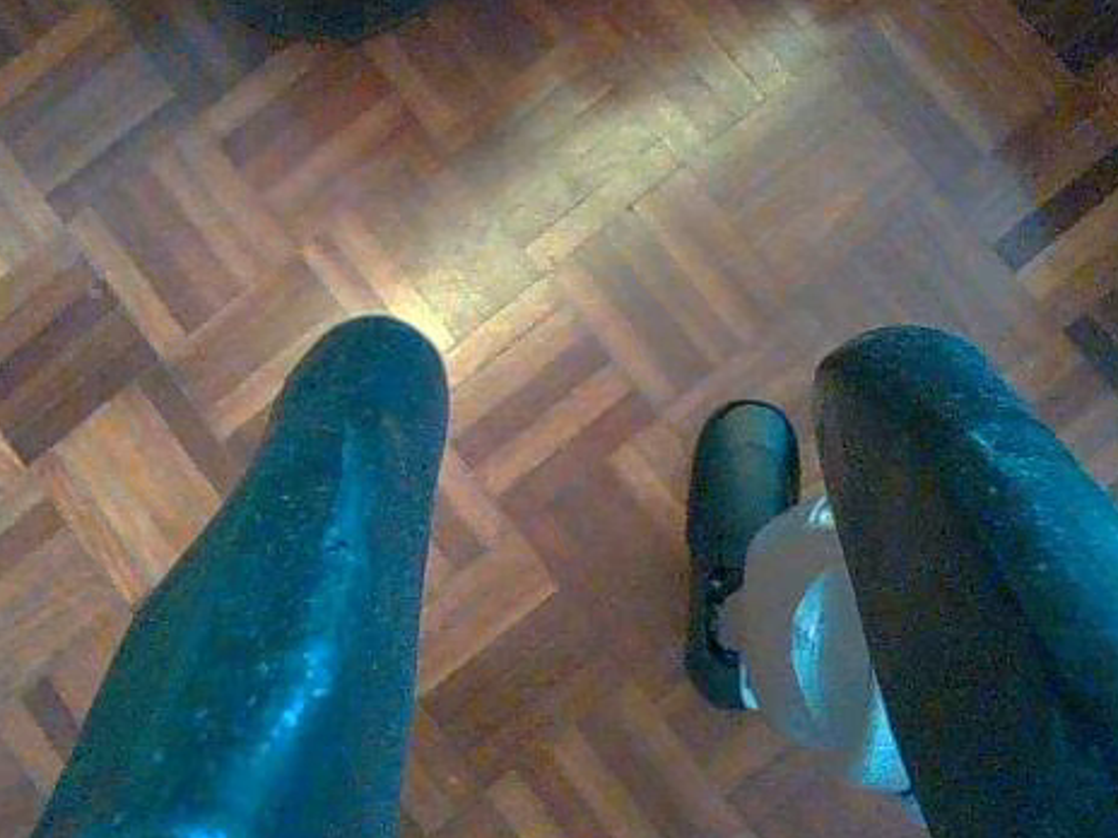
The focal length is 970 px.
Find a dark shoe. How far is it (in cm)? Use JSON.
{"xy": [743, 485], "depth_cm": 60.8}
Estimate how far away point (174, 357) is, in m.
0.692
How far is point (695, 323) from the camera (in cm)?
66.5
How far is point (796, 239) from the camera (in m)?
0.664
